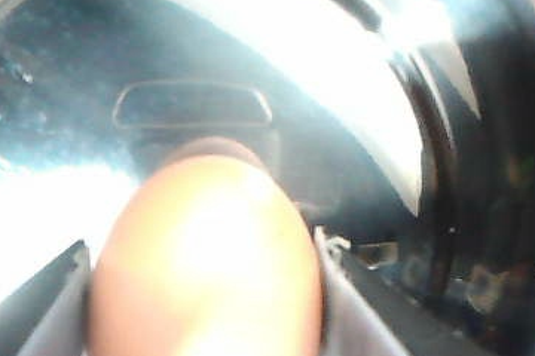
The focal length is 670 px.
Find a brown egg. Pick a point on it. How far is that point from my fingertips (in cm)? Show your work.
Where the fingertips would meet: at (211, 256), depth ≈ 13.4 cm
Brown egg: at (205, 303), depth ≈ 10.3 cm
Ahead = object depth − fingertip depth = 10.3 − 13.4 = -3.1 cm
Right of the fingertips ≈ -0.1 cm
Down from the fingertips ≈ 0.1 cm
Straight-line distance = √(ahead² + right² + down²) = √((-3.1)² + (-0.1)² + 0.1²) = 3.1 cm
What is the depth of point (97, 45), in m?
0.162
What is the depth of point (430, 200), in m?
0.168
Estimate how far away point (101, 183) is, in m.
0.168
